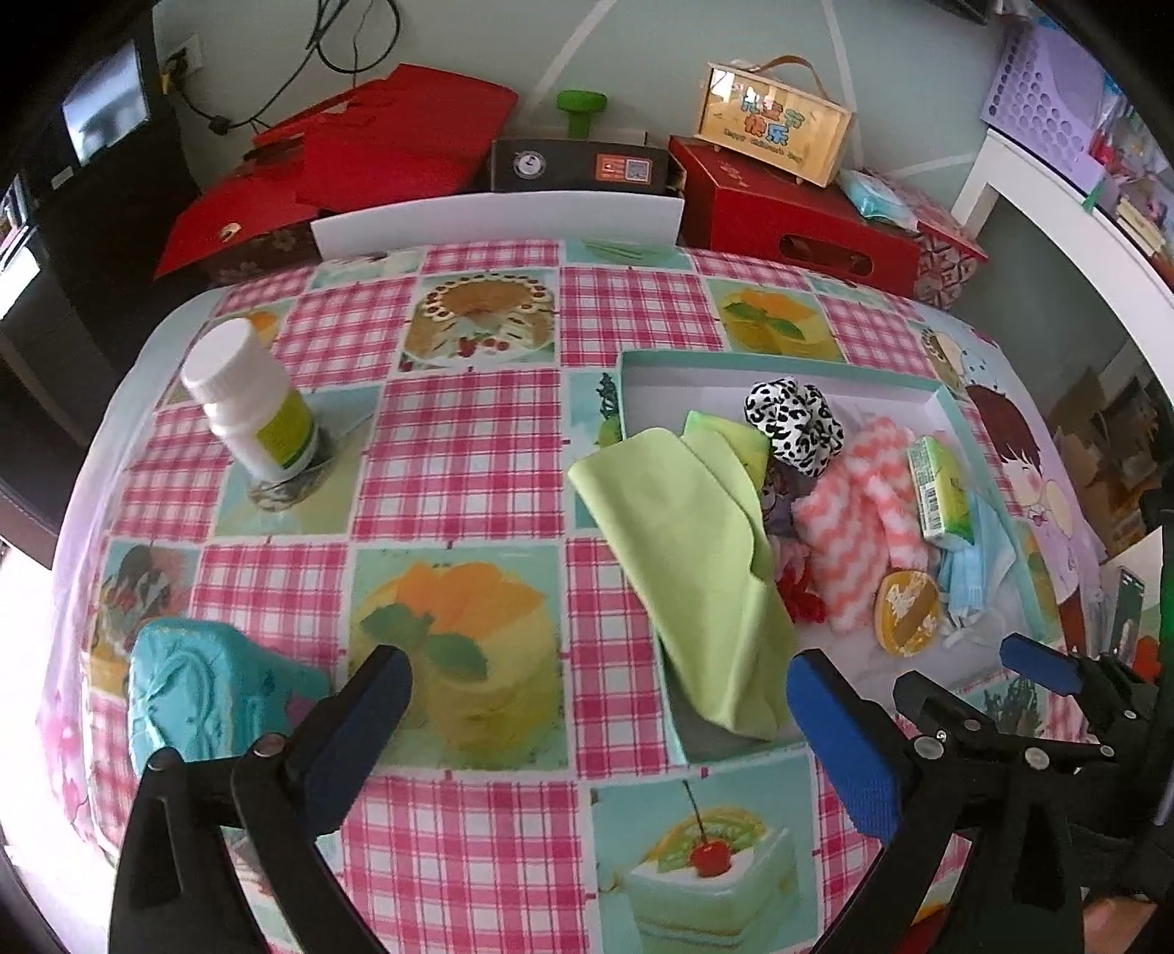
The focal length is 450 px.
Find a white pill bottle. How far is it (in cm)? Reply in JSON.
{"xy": [263, 419], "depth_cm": 19.7}
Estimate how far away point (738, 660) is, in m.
0.166
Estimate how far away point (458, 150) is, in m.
0.324
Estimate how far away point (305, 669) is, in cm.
17.5
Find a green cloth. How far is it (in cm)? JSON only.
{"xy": [674, 508], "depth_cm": 21.1}
